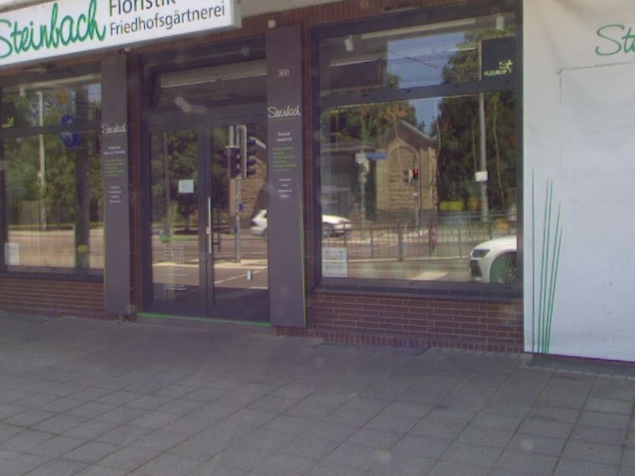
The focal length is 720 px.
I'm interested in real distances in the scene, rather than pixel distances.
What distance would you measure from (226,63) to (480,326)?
12.7 feet

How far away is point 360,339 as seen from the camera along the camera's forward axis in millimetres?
7154

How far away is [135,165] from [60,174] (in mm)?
2842

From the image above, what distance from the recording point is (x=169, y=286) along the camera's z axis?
910cm

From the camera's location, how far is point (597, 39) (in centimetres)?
613

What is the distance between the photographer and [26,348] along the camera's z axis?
7312 millimetres

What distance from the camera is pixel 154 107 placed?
860 cm

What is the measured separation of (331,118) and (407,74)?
2488 mm

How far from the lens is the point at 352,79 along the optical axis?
982 centimetres

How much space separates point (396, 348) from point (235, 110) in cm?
303

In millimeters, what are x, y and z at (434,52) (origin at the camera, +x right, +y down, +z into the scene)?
(1170, -1801, 7331)

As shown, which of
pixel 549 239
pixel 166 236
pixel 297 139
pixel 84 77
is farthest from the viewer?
pixel 84 77

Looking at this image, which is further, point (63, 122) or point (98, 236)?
point (63, 122)

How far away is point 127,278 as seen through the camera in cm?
834

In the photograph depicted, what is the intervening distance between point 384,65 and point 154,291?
148 inches

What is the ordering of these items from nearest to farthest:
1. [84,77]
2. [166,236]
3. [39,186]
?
[166,236], [84,77], [39,186]

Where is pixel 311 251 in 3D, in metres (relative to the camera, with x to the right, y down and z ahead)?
(-0.08, 0.14, 7.37)

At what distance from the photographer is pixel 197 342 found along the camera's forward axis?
7.35 m

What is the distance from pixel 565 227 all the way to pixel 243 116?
3455 mm

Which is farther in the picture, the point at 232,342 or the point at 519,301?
the point at 232,342

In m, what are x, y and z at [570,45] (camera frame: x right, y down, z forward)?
(2.12, -1.57, 6.21)

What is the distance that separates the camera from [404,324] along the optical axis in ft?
23.0

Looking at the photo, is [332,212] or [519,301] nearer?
[519,301]
